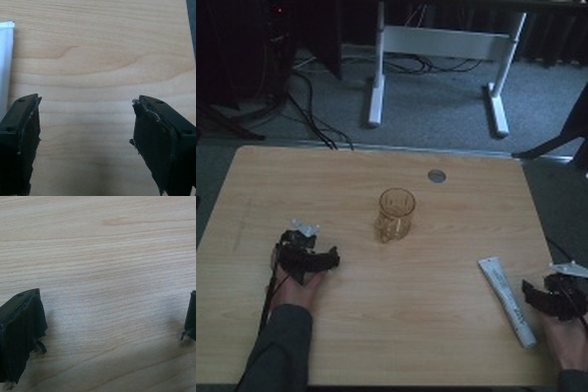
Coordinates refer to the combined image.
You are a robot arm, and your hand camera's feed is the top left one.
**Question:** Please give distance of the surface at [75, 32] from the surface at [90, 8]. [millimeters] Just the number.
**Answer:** 29

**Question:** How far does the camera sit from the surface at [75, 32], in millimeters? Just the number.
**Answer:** 173

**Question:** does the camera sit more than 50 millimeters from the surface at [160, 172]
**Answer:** Yes

